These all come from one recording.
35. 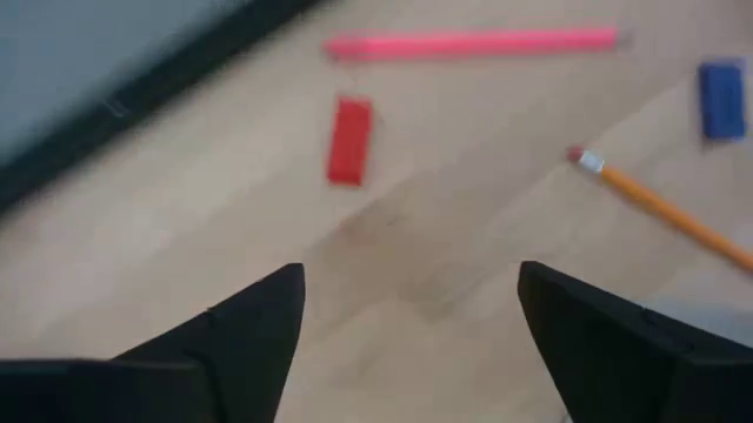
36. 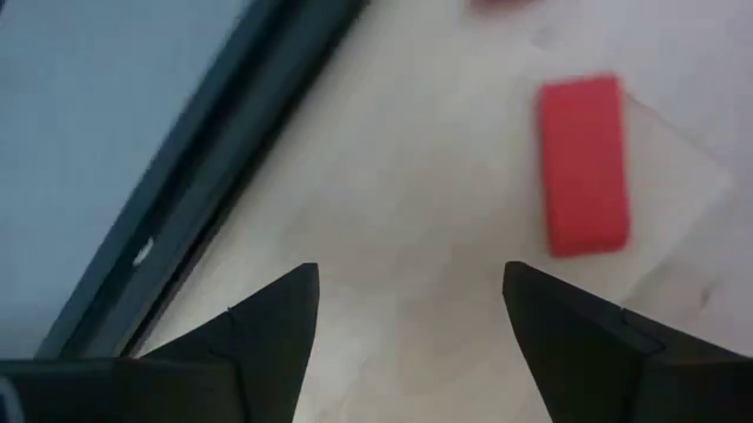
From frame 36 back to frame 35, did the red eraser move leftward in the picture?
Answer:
yes
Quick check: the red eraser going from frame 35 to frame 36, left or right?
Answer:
right
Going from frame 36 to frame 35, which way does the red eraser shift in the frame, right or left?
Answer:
left
